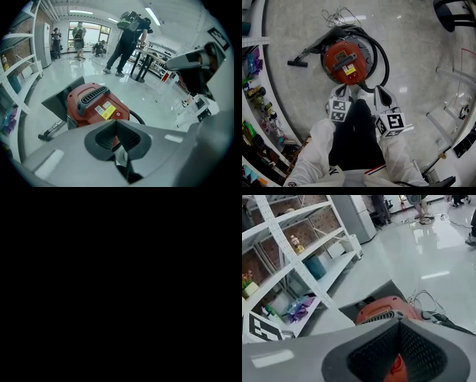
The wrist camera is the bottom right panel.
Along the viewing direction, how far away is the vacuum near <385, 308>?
roughly 34.0 cm
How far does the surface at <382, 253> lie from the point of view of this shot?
roughly 174.3 cm
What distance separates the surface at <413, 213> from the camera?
roughly 294.8 cm
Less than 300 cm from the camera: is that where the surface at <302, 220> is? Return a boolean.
true
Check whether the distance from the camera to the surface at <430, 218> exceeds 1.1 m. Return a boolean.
true
